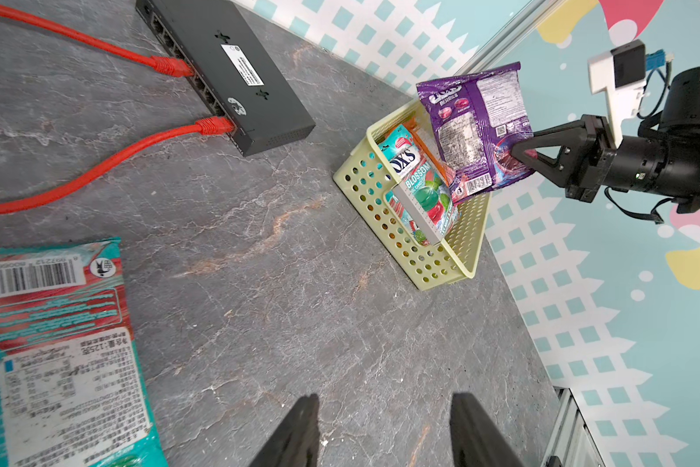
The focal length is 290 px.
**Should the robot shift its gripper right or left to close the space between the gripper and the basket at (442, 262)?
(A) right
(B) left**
A

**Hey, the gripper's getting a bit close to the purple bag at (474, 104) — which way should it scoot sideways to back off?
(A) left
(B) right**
A

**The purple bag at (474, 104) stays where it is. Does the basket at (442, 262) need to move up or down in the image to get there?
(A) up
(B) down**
A

